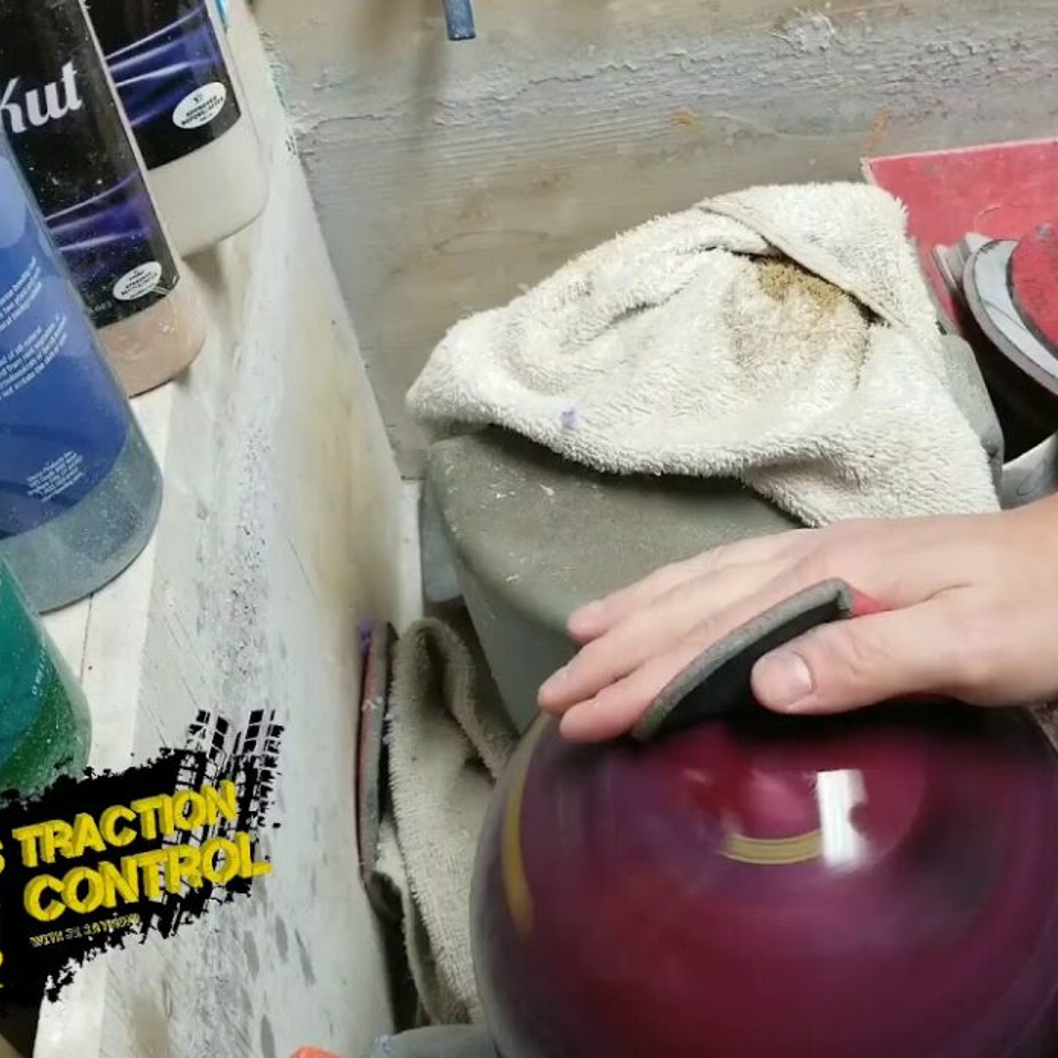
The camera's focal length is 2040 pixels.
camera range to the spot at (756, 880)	60.2 centimeters
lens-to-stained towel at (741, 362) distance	92.3 centimeters
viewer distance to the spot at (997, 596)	66.7 centimeters
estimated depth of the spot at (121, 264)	67.9 centimeters
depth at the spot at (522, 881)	63.4 centimeters
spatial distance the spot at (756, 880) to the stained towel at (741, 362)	36.8 centimeters
